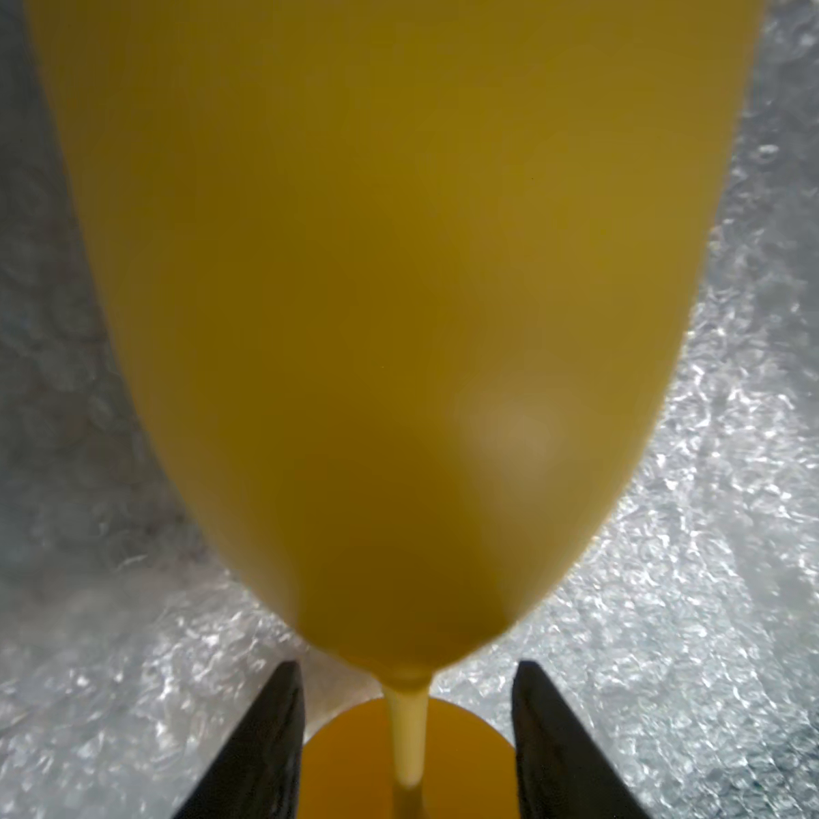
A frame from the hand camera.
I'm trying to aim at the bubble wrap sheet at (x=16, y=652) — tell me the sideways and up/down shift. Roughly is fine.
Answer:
8 centimetres left / 0 centimetres up
